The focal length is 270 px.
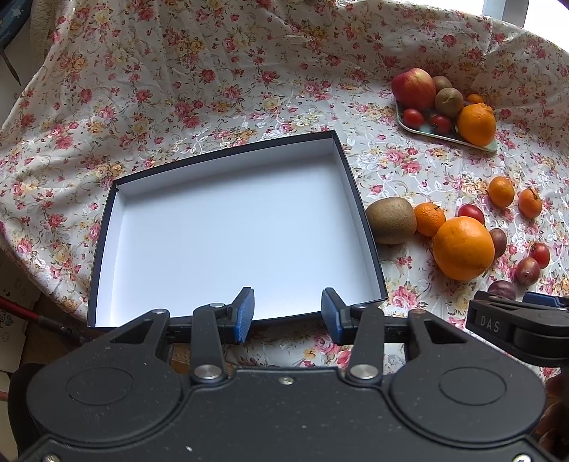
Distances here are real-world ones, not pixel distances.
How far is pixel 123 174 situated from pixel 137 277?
20.4 cm

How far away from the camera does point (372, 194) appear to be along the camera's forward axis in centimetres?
31.2

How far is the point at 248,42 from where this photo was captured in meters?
0.375

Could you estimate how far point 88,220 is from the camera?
0.340 m

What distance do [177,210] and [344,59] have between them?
39.3cm

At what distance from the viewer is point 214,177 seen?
347 millimetres

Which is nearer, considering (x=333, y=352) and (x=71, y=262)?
(x=333, y=352)

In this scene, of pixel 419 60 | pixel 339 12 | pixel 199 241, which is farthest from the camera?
pixel 419 60

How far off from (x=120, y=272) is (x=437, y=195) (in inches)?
16.75

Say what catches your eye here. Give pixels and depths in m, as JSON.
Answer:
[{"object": "box", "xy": [359, 203], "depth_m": 0.264}]

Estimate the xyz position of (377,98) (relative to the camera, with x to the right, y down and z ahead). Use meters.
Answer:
(0.160, -0.237, 0.410)

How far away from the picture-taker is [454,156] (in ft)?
1.083

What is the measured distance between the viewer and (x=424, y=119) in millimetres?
369

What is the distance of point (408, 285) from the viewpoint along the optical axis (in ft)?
0.834

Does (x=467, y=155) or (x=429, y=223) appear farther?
(x=467, y=155)

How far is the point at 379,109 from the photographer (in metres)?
0.395

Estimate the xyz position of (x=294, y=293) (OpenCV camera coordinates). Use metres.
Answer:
(0.008, 0.062, 0.262)

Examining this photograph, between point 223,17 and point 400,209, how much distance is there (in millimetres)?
413
